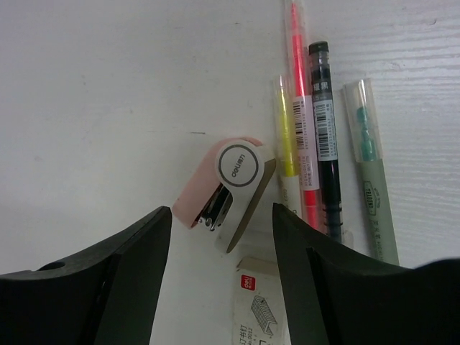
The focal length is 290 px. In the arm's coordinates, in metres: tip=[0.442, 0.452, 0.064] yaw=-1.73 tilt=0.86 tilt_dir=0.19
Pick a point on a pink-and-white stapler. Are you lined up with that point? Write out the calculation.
Pink-and-white stapler: at (228, 188)
Going straight down, the gripper lands at: (223, 210)
Gap right in the picture ≈ 0.005 m
Gap up in the picture ≈ 0.013 m
Picture right, in the arm's axes = (cos(yaw), sin(yaw)) = (cos(-1.73), sin(-1.73)) = (-0.159, -0.987)
Picture up, in the arm's axes = (-sin(yaw), cos(yaw)) = (0.987, -0.159)
Move = gap right · picture right + gap up · picture up = 0.005 · (-0.159, -0.987) + 0.013 · (0.987, -0.159) = (0.012, -0.007) m
Goal = tip + move = (0.442, 0.452) + (0.012, -0.007) = (0.454, 0.445) m
Distance to move = √(0.012² + (-0.007)²) = 0.014 m
Lined up (within 0.02 m)? 0.014 < 0.02, so yes
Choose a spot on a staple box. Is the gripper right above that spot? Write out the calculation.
Staple box: at (257, 310)
Going straight down, the gripper lands at: (223, 210)
Gap right in the picture ≈ 0.015 m
Gap up in the picture ≈ -0.059 m
Picture right, in the arm's axes = (cos(yaw), sin(yaw)) = (cos(-1.73), sin(-1.73)) = (-0.159, -0.987)
Picture up, in the arm's axes = (-sin(yaw), cos(yaw)) = (0.987, -0.159)
Move = gap right · picture right + gap up · picture up = 0.015 · (-0.159, -0.987) + (-0.059) · (0.987, -0.159) = (-0.061, -0.005) m
Goal = tip + move = (0.442, 0.452) + (-0.061, -0.005) = (0.381, 0.447) m
Distance to move = √((-0.061)² + (-0.005)²) = 0.061 m
Lined up (within 0.02 m)? 0.061 ≥ 0.02, so no
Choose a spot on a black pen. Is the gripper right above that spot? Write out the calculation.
Black pen: at (325, 144)
Going straight down, the gripper lands at: (223, 210)
Gap right in the picture ≈ 0.050 m
Gap up in the picture ≈ 0.034 m
Picture right, in the arm's axes = (cos(yaw), sin(yaw)) = (cos(-1.73), sin(-1.73)) = (-0.159, -0.987)
Picture up, in the arm's axes = (-sin(yaw), cos(yaw)) = (0.987, -0.159)
Move = gap right · picture right + gap up · picture up = 0.050 · (-0.159, -0.987) + 0.034 · (0.987, -0.159) = (0.026, -0.055) m
Goal = tip + move = (0.442, 0.452) + (0.026, -0.055) = (0.468, 0.397) m
Distance to move = √(0.026² + (-0.055)²) = 0.061 m
Lined up (within 0.02 m)? 0.061 ≥ 0.02, so no
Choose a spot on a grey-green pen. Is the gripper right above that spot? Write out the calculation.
Grey-green pen: at (375, 187)
Going straight down, the gripper lands at: (223, 210)
Gap right in the picture ≈ 0.073 m
Gap up in the picture ≈ 0.014 m
Picture right, in the arm's axes = (cos(yaw), sin(yaw)) = (cos(-1.73), sin(-1.73)) = (-0.159, -0.987)
Picture up, in the arm's axes = (-sin(yaw), cos(yaw)) = (0.987, -0.159)
Move = gap right · picture right + gap up · picture up = 0.073 · (-0.159, -0.987) + 0.014 · (0.987, -0.159) = (0.002, -0.074) m
Goal = tip + move = (0.442, 0.452) + (0.002, -0.074) = (0.444, 0.378) m
Distance to move = √(0.002² + (-0.074)²) = 0.074 m
Lined up (within 0.02 m)? 0.074 ≥ 0.02, so no
